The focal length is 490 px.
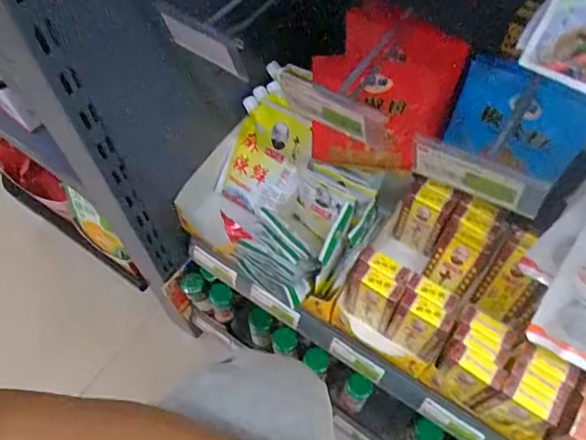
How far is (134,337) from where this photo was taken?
110.9 centimetres

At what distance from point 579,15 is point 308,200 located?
1.379 feet

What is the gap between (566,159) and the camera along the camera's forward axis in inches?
18.65

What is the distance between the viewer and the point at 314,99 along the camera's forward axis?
404mm

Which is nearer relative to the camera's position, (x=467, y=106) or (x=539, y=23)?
(x=539, y=23)

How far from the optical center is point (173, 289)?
2.700 feet

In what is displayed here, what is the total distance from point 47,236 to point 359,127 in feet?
3.41

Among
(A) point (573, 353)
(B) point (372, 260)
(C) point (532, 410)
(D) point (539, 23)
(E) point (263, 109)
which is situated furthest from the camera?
(E) point (263, 109)

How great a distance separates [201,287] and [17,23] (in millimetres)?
475

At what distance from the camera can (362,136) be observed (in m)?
0.42

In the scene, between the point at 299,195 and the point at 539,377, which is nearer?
the point at 539,377

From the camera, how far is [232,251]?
702 mm

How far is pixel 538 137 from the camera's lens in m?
0.47

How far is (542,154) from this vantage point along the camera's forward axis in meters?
0.48

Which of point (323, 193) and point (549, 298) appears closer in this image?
point (549, 298)

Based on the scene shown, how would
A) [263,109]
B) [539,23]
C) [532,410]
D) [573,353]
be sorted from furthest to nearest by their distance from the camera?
[263,109], [532,410], [573,353], [539,23]

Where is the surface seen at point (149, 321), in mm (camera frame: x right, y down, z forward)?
(-317, 224, 1088)

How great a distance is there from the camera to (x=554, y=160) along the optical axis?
1.574 ft

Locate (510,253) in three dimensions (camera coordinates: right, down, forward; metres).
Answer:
(0.272, 0.042, 0.616)

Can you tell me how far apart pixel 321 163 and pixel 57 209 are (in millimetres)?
558

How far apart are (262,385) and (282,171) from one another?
385 millimetres

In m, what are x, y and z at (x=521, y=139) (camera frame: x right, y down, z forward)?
(0.222, -0.078, 0.477)

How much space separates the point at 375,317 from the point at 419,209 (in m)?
0.15
